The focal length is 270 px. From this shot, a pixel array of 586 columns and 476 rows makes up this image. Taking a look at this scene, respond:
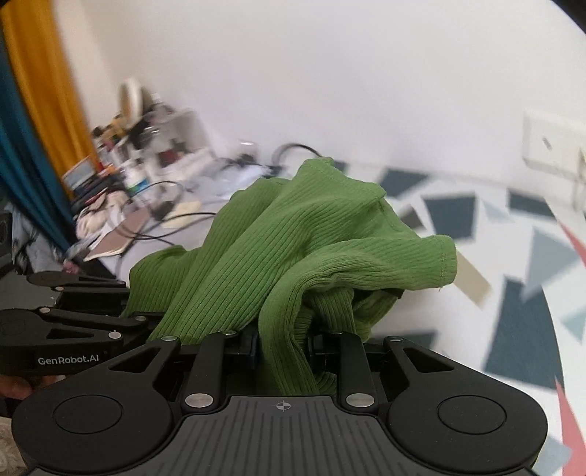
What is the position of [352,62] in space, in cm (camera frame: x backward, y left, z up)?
(-40.6, -13.4, 36.0)

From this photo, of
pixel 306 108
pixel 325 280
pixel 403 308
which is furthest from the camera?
pixel 306 108

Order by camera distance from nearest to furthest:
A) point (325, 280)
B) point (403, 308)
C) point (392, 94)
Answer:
point (325, 280) < point (403, 308) < point (392, 94)

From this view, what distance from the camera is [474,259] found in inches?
12.23

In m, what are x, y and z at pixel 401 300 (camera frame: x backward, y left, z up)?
(-0.307, -0.147, -0.053)

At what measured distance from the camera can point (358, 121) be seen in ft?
1.615

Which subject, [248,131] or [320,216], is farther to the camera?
[248,131]

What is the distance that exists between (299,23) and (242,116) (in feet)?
1.010

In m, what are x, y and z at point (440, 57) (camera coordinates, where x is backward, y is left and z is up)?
(-0.305, -0.263, 0.325)

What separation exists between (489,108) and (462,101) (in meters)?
0.051

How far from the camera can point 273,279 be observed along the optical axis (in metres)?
0.107

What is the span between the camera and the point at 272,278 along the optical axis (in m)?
0.107

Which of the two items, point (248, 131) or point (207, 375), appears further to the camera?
point (248, 131)

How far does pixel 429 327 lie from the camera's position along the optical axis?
0.878 feet

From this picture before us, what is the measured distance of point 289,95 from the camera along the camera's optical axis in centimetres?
53.6

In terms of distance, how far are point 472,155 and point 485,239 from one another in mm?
173

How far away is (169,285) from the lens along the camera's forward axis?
150 mm

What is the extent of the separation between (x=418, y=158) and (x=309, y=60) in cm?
29.3

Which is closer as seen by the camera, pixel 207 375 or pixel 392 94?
pixel 207 375

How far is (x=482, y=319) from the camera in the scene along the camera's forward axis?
24.7 cm

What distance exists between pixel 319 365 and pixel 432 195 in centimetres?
45.1

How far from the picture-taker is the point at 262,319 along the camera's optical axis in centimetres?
10.1

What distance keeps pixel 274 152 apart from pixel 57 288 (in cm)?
62.1
